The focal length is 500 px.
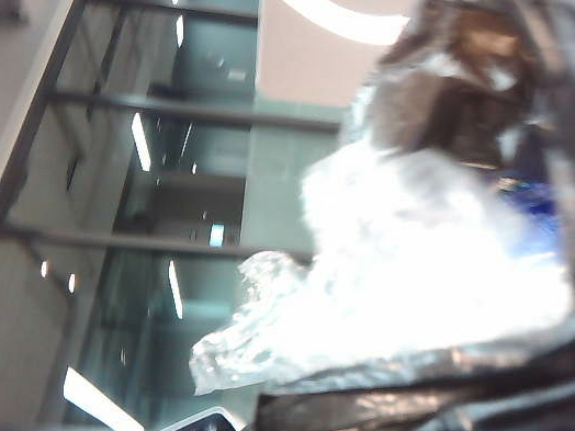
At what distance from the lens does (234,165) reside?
3659 millimetres

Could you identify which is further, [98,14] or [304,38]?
[98,14]

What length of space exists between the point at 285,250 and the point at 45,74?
6.227ft

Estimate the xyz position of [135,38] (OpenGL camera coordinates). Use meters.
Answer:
(-1.169, 1.362, -3.958)

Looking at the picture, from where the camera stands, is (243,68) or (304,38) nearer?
(304,38)

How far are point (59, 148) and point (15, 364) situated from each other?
1.407 metres

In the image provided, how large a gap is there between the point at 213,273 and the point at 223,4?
2171 millimetres

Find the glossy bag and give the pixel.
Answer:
(478,405)

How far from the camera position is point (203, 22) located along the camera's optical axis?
4.041 metres

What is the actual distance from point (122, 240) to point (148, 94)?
114.3 cm

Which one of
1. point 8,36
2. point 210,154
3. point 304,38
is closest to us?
point 304,38

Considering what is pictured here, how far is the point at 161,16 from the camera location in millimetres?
4059

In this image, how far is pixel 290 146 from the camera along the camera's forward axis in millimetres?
3440

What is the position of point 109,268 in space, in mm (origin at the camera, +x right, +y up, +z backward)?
(-1314, -390, -3751)

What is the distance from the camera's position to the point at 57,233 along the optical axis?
3.236m

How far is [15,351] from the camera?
313.0 cm

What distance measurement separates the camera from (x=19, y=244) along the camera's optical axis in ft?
10.282

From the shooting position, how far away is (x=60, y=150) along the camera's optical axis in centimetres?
346.0
